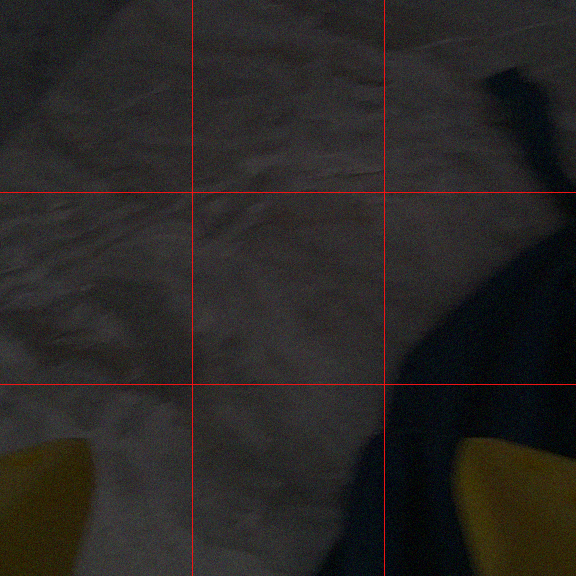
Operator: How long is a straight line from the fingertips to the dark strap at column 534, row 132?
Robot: Distance is 0.29 meters.
